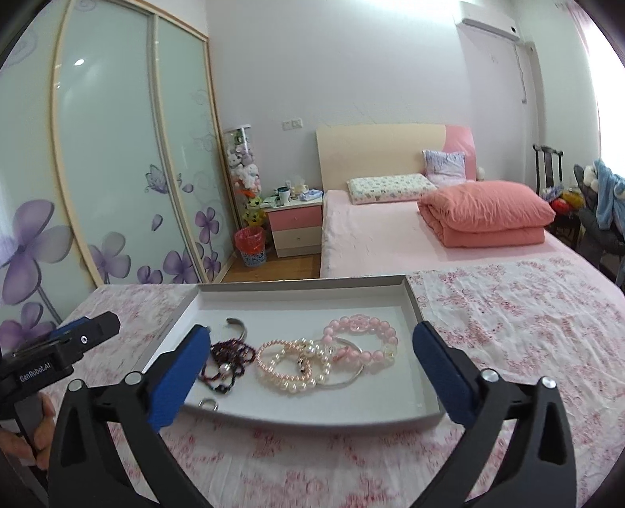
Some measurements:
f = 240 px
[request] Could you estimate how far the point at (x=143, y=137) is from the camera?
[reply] Roughly 1049 mm
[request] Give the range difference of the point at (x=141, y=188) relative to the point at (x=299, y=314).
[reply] Roughly 756 mm
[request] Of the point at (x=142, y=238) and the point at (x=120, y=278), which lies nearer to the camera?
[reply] The point at (x=120, y=278)
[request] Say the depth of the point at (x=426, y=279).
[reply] Roughly 355 mm
